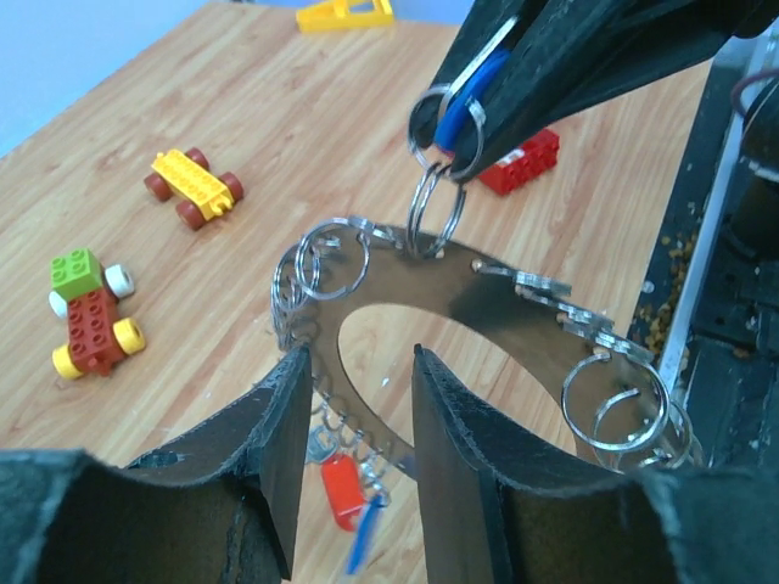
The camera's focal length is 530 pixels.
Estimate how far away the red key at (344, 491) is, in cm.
31.5
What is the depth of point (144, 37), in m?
0.744
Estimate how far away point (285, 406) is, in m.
0.098
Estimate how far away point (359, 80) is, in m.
0.608
